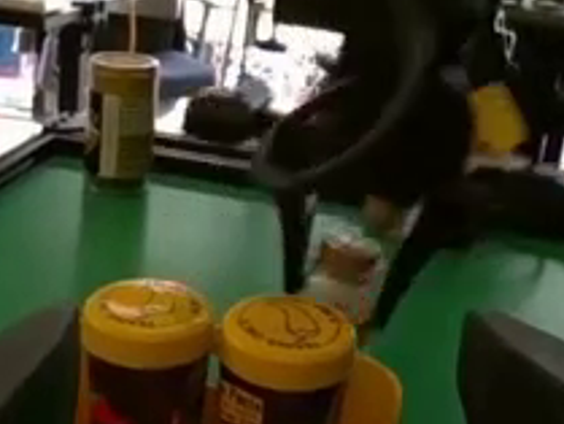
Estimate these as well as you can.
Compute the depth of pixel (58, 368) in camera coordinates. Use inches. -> It's about 3.5 in away.
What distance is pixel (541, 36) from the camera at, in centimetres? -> It's 112.3 cm away.
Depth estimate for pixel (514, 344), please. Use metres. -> Close to 0.098 m.
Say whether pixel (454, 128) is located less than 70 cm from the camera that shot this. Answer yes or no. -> Yes.
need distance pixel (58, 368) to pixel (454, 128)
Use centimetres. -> It's about 27.2 cm.
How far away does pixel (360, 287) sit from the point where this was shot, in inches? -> Estimated at 16.0 in.
